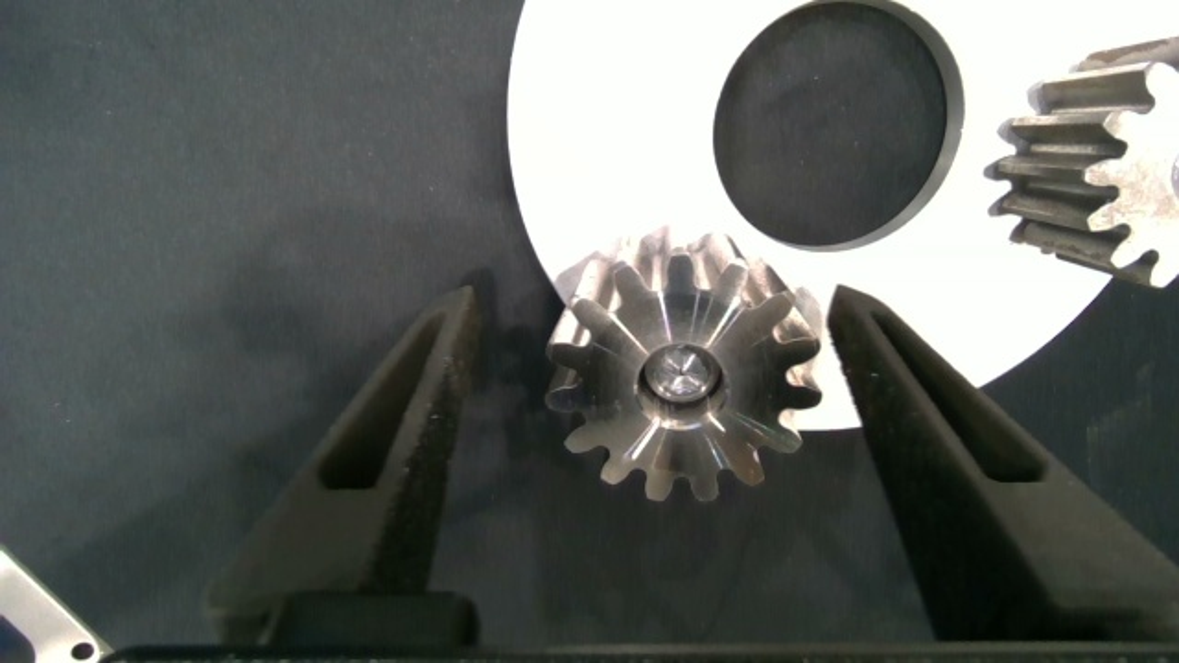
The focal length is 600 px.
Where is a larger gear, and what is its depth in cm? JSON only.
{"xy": [686, 337], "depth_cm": 10.4}
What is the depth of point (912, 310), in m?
0.133
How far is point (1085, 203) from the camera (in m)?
0.102
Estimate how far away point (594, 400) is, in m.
0.110
